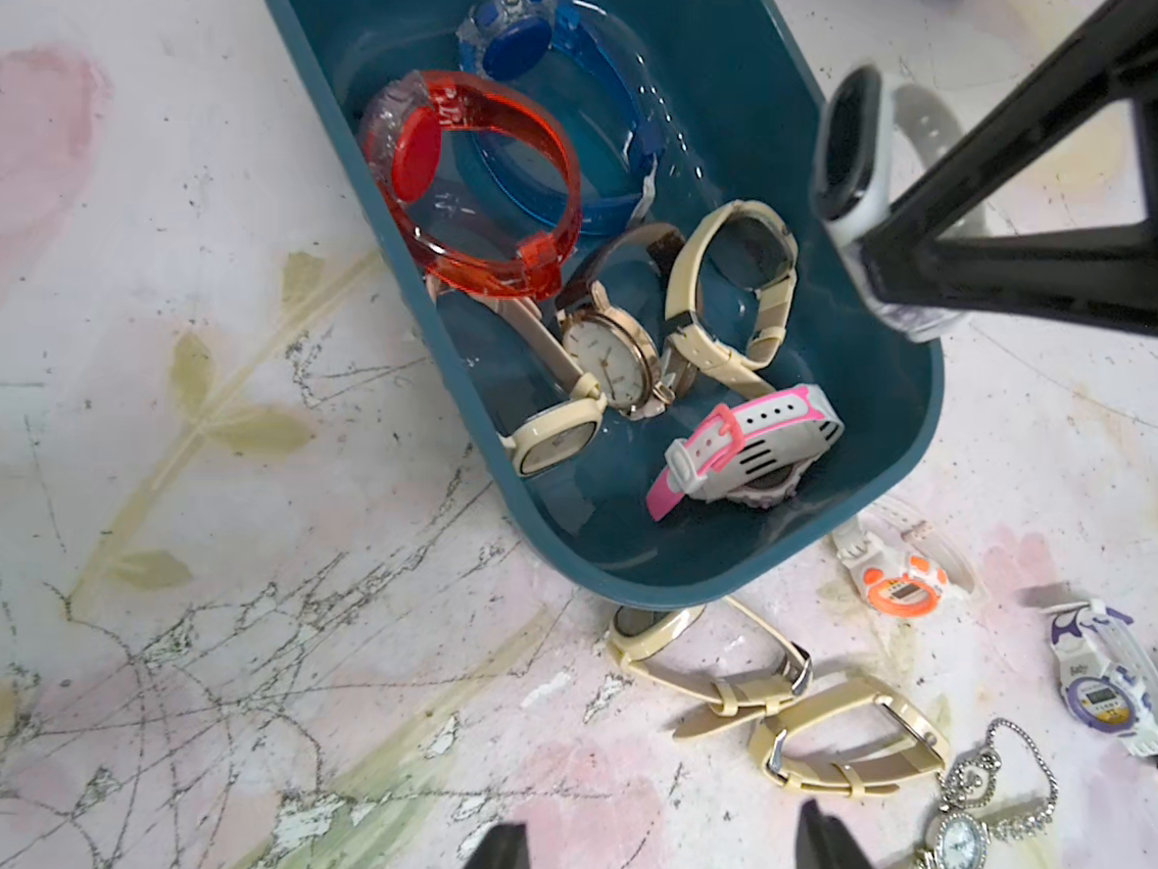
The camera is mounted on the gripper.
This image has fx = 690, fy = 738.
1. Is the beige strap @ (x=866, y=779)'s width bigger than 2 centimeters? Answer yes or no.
Yes.
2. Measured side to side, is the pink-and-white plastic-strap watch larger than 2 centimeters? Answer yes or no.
Yes.
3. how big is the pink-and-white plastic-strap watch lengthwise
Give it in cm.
About 6.5 centimeters.
